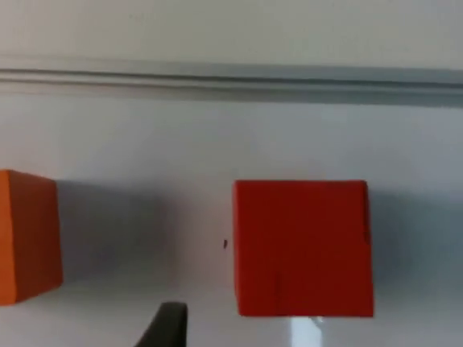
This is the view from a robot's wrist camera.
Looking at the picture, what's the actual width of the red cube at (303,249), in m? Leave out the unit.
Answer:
0.05
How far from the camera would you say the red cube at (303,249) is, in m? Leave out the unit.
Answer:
0.18
